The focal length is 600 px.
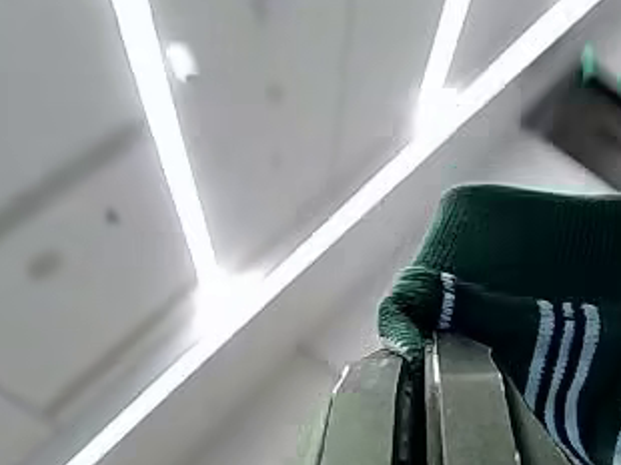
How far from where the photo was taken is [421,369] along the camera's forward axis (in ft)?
0.280

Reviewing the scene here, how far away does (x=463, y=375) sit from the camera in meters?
0.072

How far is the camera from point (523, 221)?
103 mm

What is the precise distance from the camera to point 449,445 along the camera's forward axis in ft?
0.208

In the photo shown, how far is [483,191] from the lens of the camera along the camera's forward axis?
10.5cm

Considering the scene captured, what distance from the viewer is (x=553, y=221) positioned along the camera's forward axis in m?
0.104

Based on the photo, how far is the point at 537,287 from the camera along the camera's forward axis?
101 millimetres

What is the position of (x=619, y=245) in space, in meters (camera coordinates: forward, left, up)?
(0.108, -0.057, -0.002)

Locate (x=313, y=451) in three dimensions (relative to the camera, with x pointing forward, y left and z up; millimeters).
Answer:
(68, 0, -25)

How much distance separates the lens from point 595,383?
0.108m

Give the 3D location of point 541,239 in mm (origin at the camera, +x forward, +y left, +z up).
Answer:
(102, -40, -1)

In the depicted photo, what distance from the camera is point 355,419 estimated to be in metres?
0.070
